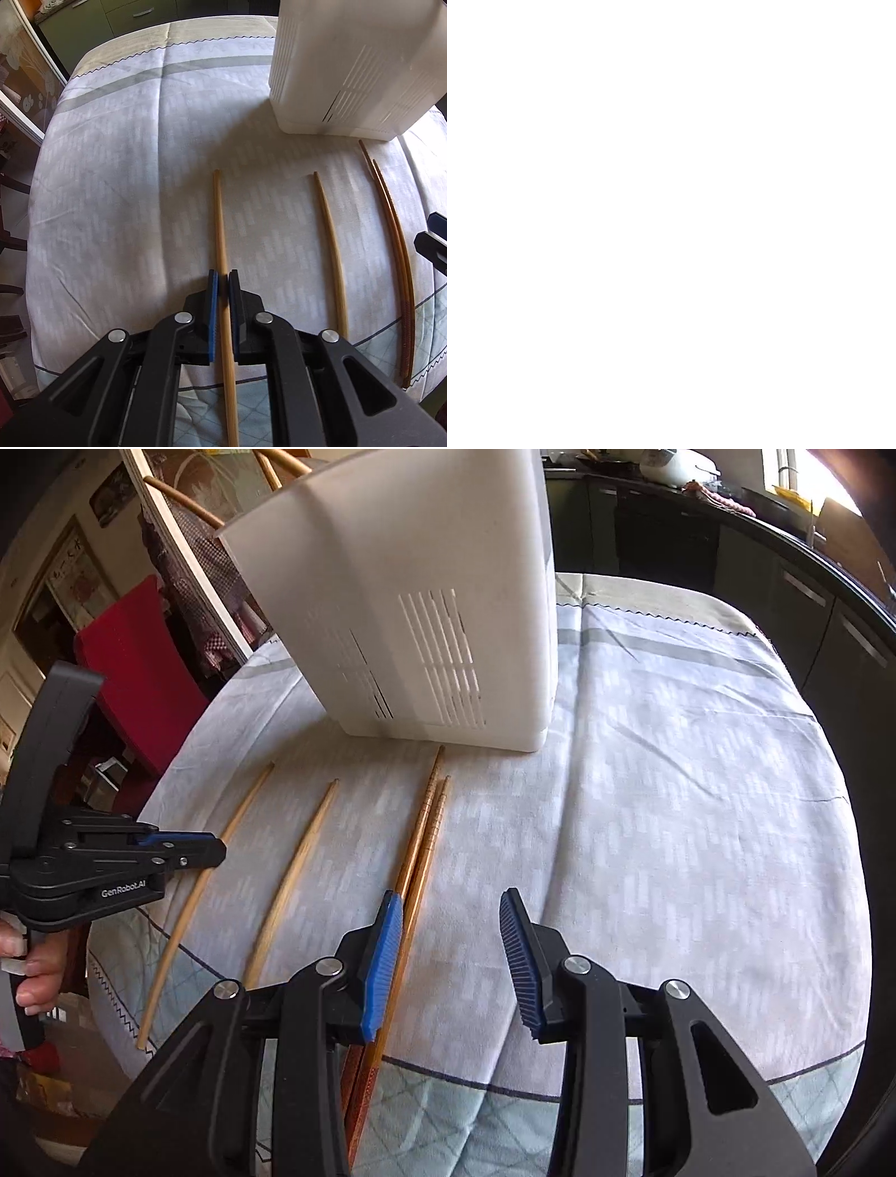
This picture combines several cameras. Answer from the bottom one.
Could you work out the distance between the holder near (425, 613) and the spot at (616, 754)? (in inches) 4.6
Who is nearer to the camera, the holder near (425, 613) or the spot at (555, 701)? holder near (425, 613)
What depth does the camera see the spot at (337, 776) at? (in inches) 7.9
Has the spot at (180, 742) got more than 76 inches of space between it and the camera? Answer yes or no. No.
